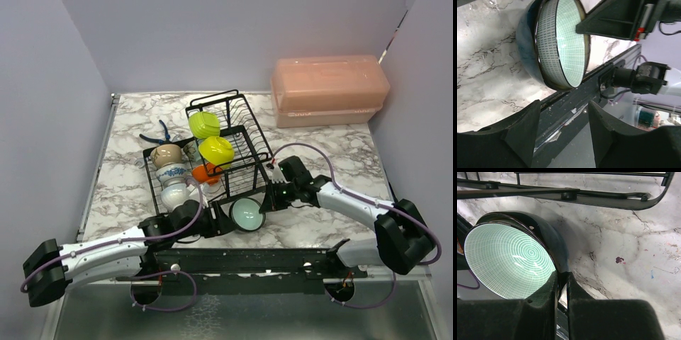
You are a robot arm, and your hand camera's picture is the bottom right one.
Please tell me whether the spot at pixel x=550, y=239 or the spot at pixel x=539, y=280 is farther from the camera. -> The spot at pixel x=539, y=280
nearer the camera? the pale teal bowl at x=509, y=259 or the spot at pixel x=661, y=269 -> The spot at pixel x=661, y=269
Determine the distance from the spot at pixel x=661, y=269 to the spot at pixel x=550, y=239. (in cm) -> ~11.5 cm
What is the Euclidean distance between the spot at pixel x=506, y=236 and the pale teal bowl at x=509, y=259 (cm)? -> ~3.8 cm
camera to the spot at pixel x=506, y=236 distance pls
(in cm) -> ~16.6 cm
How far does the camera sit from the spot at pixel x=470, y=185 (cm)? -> ~16.1 cm
